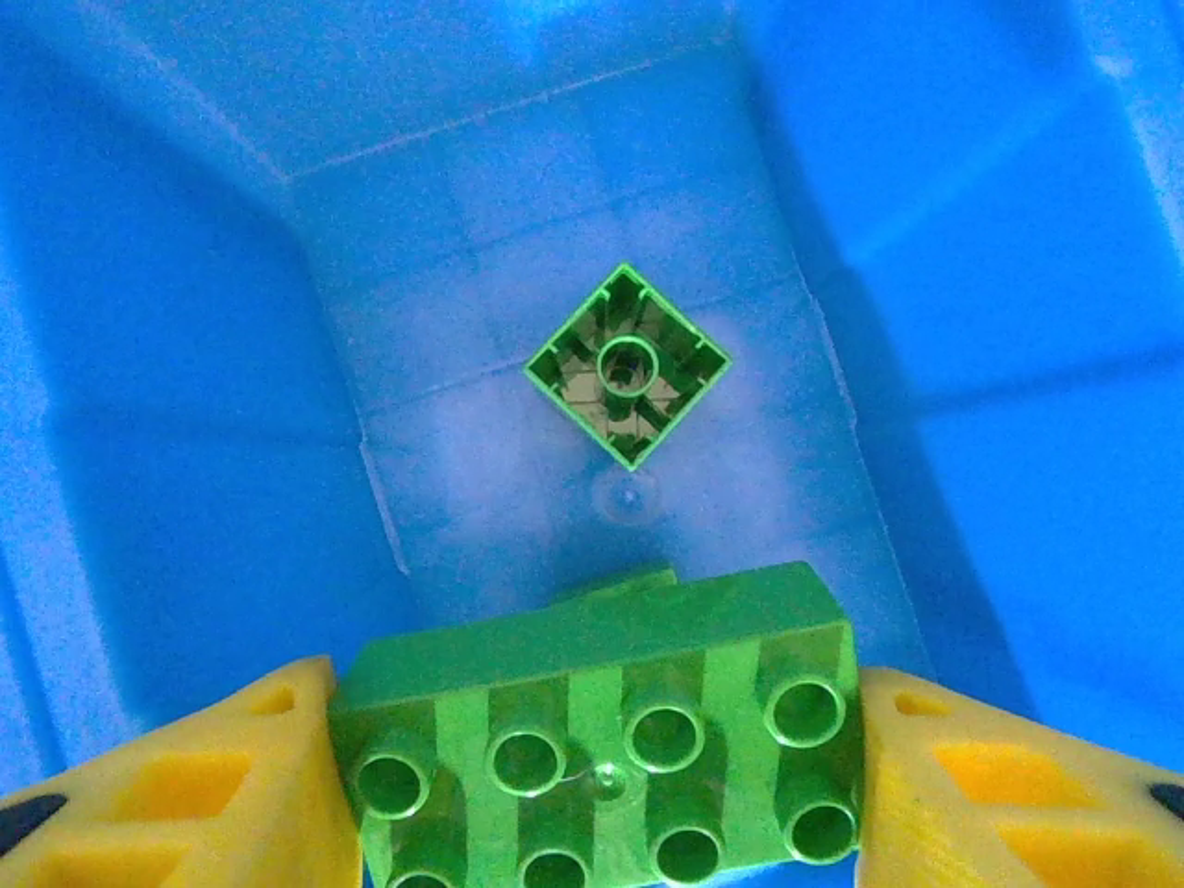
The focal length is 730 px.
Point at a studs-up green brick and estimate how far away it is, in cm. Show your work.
Location: (652, 729)
Opposite edges: (338, 755), (859, 711)
Span in the image = √((859 − 338)² + (755 − 711)²) = 523 px
Real span ≈ 5.9 cm
Depth = focal length × real span ÷ span in the image = 730 × 5.9 ÷ 523 = 8.2 cm
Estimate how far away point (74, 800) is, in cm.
6.5
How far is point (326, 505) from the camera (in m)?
0.16
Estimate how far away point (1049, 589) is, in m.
0.13
